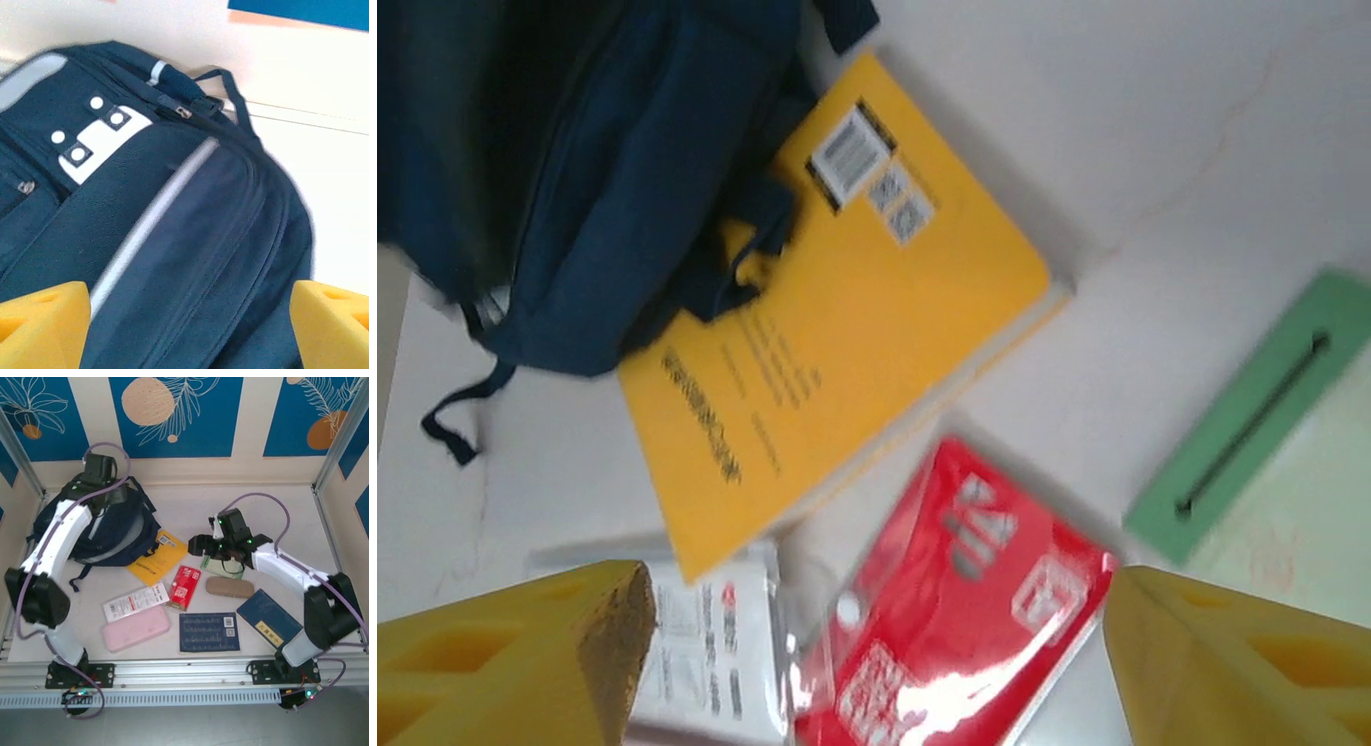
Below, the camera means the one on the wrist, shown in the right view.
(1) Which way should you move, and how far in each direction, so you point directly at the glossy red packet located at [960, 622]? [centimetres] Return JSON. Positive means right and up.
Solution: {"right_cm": 2.9, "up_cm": -10.4}
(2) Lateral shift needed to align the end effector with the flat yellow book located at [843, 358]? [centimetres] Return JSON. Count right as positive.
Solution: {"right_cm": -1.4}
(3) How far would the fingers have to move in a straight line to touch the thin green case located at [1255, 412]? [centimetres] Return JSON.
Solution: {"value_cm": 12.9}
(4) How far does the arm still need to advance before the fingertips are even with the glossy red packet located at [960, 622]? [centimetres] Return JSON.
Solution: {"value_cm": 8.5}
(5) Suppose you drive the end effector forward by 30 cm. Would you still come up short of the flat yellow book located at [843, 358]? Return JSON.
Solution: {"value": false}
